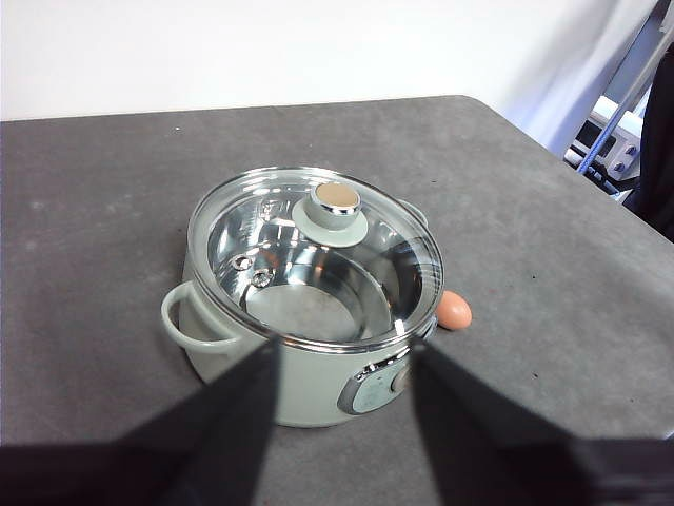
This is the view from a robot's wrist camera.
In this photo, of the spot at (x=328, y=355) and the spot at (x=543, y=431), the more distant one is the spot at (x=328, y=355).
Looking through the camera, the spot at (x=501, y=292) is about 67.0 centimeters away.
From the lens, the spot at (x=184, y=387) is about 45.1 centimeters away.
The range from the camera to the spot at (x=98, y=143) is 67.8 centimeters.
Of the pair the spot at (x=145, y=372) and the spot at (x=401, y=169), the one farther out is the spot at (x=401, y=169).
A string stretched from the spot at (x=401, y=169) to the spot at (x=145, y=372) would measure 55.3 centimeters.
